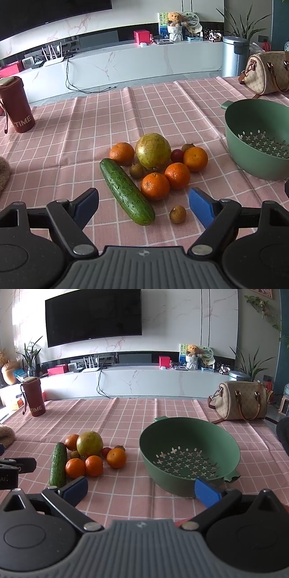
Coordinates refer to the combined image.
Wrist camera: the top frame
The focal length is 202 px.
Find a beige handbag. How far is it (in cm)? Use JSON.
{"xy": [269, 72], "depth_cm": 51.4}
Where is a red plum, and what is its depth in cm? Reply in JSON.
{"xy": [177, 155], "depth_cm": 35.5}
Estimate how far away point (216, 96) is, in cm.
56.7
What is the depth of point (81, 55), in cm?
164.3
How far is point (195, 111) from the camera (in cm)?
50.8
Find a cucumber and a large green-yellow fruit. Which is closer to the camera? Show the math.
Cucumber: pixel (125, 190), depth ≈ 28.8 cm
Large green-yellow fruit: pixel (152, 150), depth ≈ 32.6 cm
Compare the depths: 28.8 < 32.6
Answer: cucumber
